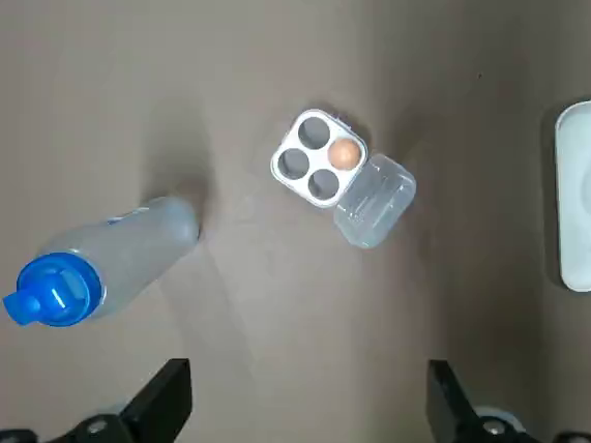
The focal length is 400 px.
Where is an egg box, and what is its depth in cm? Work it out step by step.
Location: (371, 193)
Edge pixels: (319, 206), (365, 145)
Size in pixels = √((365 - 319)² + (206 - 145)²) = 76 px
Real size ≈ 9.8 cm
Distance = focal length × real size / size in pixels = 400 × 9.8 / 76 = 51.6 cm
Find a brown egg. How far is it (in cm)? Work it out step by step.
Location: (344, 154)
Edge pixels: (328, 154), (360, 154)
Size in pixels = 360 - 328 = 32 px
Real size ≈ 4.0 cm
Distance = focal length × real size / size in pixels = 400 × 4.0 / 32 = 50.0 cm
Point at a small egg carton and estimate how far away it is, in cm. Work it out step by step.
Location: (302, 167)
Edge pixels: (296, 192), (342, 122)
Size in pixels = √((342 - 296)² + (192 - 122)²) = 84 px
Real size ≈ 10.7 cm
Distance = focal length × real size / size in pixels = 400 × 10.7 / 84 = 51.0 cm
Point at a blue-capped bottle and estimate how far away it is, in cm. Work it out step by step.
Location: (93, 268)
Edge pixels: (87, 226), (118, 308)
Size in pixels = √((118 - 87)² + (308 - 226)²) = 88 px
Real size ≈ 8.1 cm
Distance = focal length × real size / size in pixels = 400 × 8.1 / 88 = 36.8 cm
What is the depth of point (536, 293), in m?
0.592
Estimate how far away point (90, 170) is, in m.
0.546
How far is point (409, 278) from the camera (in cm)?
58.6
